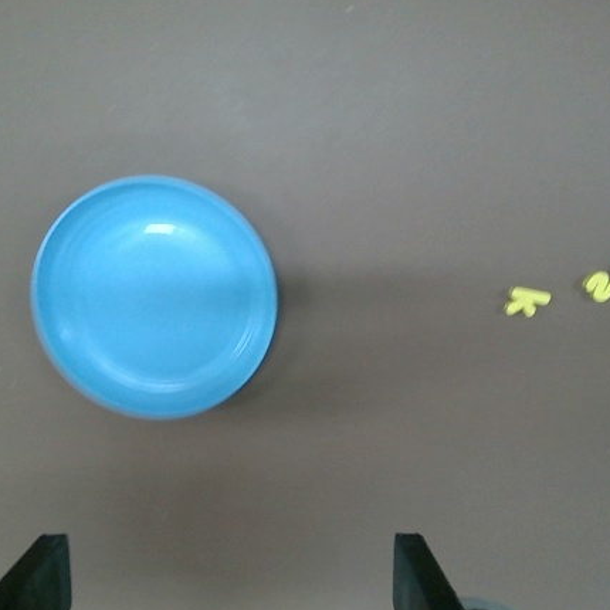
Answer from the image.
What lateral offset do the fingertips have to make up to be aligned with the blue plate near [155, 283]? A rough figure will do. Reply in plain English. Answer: It comes to 84 mm left.
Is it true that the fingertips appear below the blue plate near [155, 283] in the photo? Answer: Yes.
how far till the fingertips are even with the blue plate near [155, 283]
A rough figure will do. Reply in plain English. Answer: Still 301 mm.
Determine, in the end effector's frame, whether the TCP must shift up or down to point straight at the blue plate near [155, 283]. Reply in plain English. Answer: The gripper should go up.
